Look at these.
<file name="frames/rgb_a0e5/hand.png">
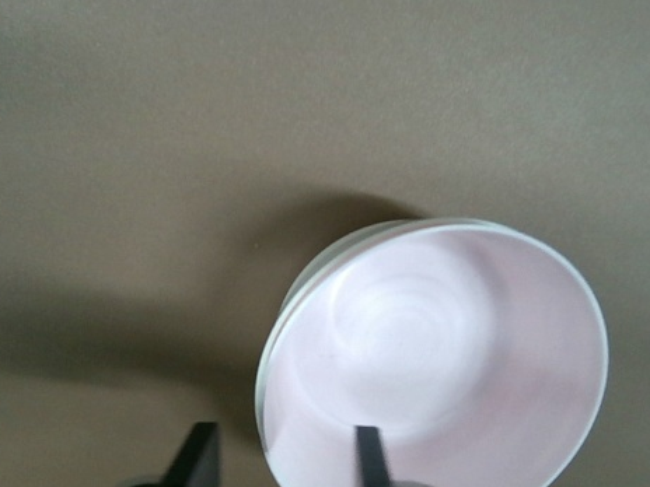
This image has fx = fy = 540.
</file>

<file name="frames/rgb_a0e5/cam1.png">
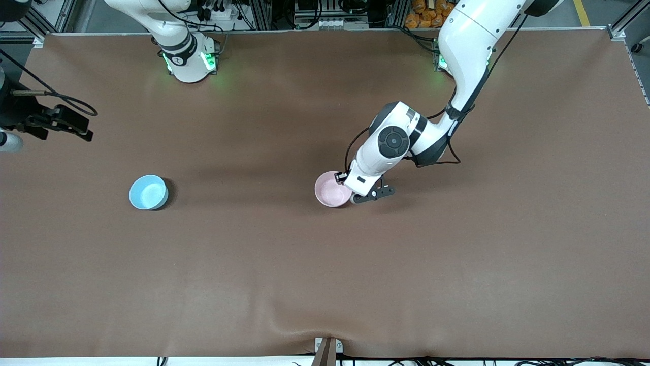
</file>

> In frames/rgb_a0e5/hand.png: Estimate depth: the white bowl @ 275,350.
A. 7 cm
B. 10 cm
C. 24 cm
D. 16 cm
D.
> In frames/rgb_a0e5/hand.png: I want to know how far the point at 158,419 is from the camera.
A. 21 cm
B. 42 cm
A.
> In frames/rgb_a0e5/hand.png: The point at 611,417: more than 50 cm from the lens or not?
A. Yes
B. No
B.
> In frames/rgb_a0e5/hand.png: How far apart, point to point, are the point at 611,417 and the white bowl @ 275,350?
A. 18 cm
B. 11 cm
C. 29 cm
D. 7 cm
A.
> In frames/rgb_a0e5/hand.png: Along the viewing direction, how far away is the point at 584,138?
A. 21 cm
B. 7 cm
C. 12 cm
A.
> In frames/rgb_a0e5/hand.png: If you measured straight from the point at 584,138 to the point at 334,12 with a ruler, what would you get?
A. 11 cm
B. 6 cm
A.
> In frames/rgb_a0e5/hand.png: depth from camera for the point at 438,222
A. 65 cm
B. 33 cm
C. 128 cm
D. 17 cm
D.
